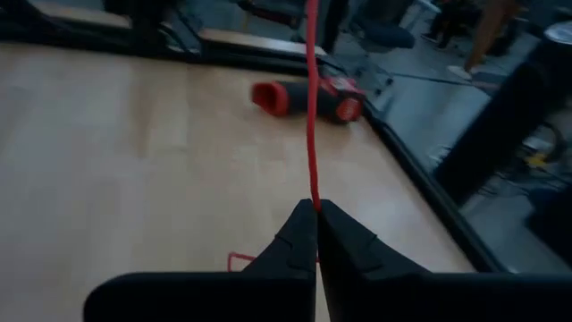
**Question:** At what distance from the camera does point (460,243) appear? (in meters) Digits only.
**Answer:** 0.334

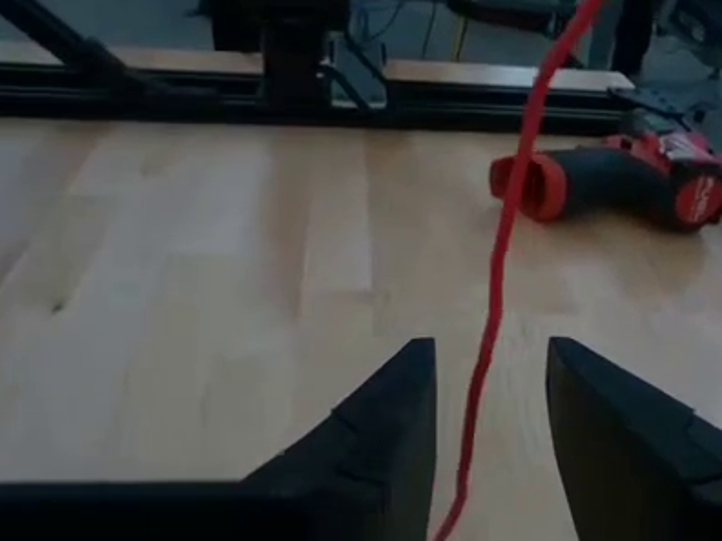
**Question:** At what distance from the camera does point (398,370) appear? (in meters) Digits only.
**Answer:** 0.087

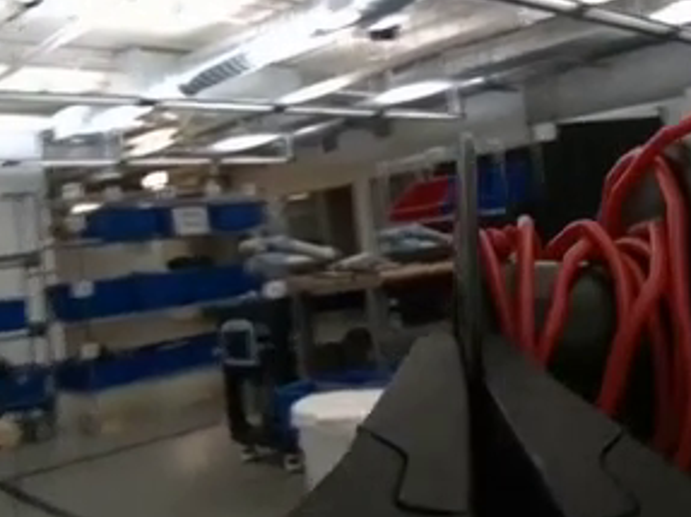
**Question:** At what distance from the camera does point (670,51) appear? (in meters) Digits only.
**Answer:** 5.179

